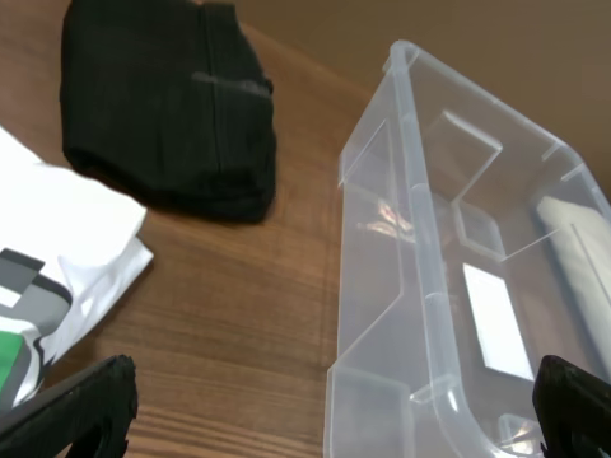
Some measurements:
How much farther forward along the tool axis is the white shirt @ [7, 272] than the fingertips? Something like 0.089m.
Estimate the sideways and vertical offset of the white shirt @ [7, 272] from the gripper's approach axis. Shift 0.152m to the left and 0.028m down.
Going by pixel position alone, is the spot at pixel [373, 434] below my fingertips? Yes.
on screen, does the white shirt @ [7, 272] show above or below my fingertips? The white shirt @ [7, 272] appears above the fingertips in the picture.
